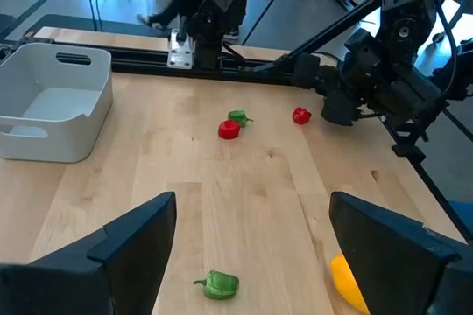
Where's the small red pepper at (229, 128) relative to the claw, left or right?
left

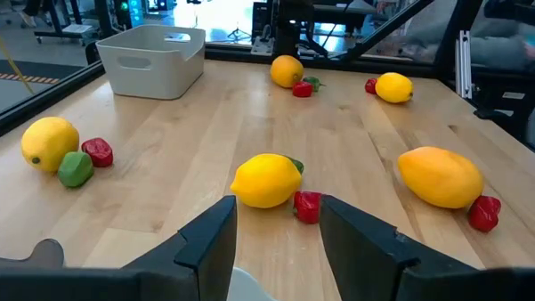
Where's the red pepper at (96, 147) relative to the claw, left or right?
left

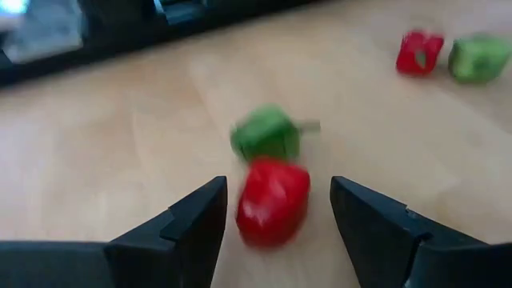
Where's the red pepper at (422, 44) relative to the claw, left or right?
right

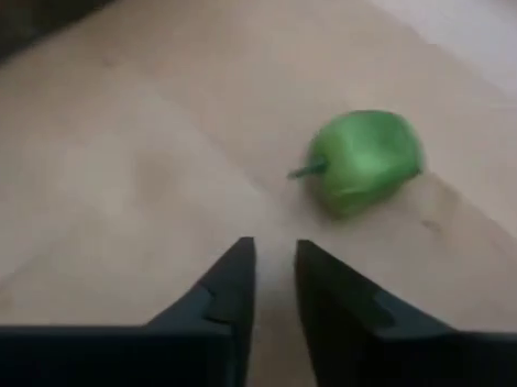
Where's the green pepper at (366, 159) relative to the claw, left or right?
right

